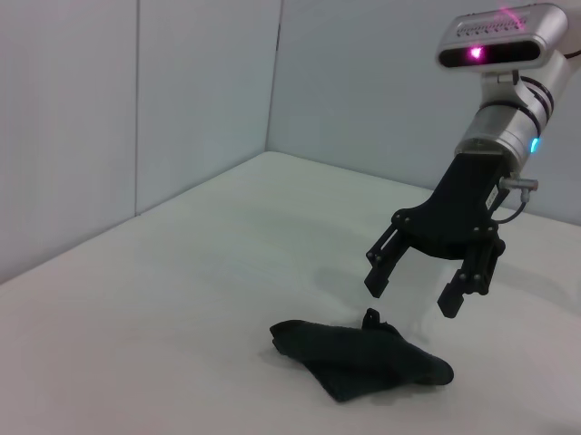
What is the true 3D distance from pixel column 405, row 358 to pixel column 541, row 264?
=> 36.1 centimetres
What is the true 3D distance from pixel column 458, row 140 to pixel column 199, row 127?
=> 41.4 centimetres
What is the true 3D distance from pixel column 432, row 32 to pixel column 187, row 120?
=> 39.3 centimetres
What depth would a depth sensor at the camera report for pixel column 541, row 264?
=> 73.7 centimetres
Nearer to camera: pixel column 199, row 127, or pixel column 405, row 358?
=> Pixel column 405, row 358
